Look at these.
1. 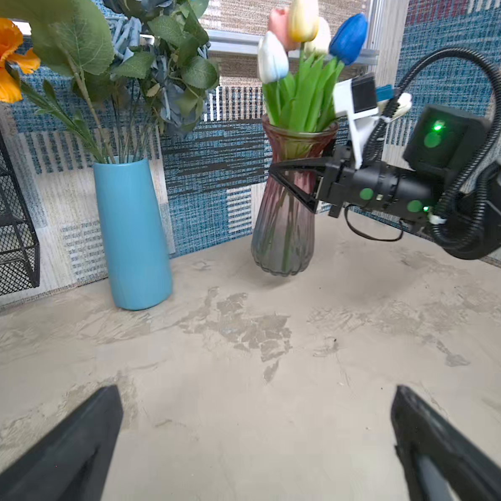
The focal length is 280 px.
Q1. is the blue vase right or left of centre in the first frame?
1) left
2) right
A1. 1

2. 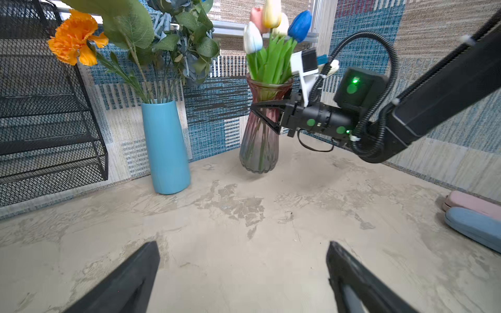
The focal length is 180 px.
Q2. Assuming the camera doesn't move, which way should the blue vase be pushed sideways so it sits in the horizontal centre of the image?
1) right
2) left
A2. 1

